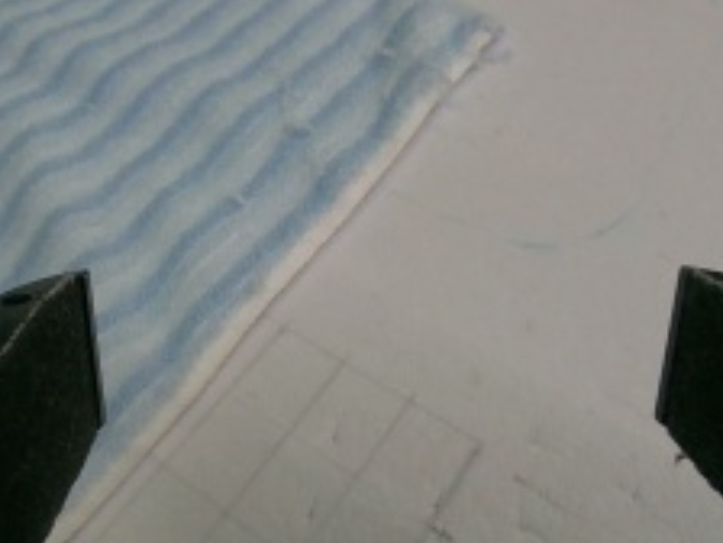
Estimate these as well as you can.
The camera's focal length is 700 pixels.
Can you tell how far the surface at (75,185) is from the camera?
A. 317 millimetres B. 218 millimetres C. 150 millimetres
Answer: B
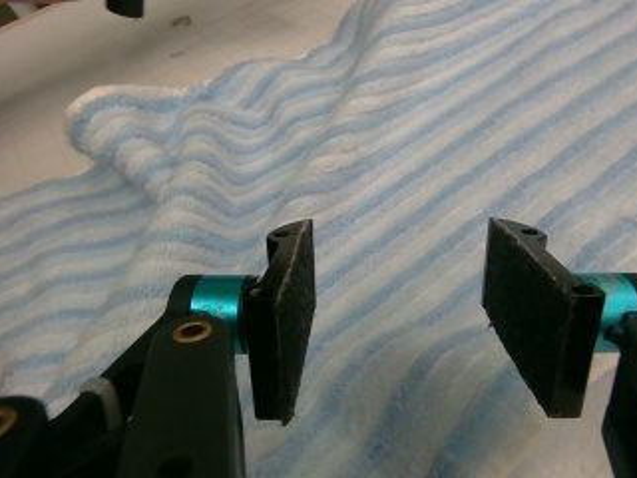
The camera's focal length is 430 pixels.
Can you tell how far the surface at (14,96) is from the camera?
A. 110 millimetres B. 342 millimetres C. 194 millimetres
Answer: B
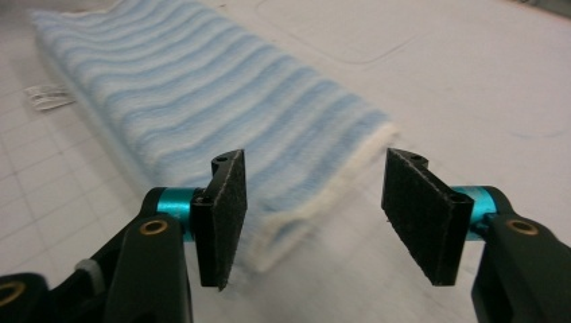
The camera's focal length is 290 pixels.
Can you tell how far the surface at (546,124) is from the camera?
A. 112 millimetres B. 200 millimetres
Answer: B
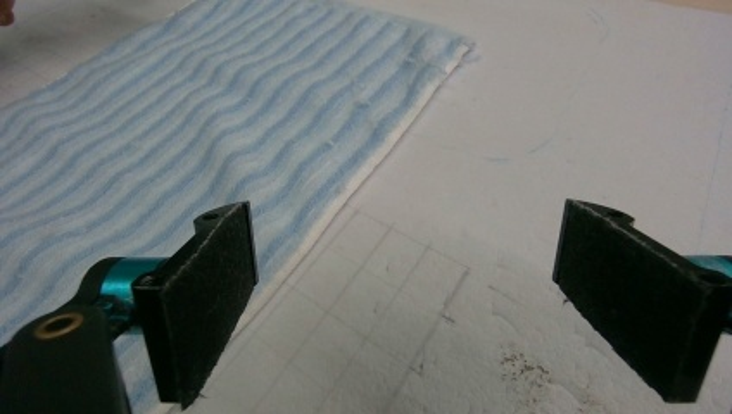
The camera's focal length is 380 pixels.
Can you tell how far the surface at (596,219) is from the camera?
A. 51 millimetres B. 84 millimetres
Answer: B
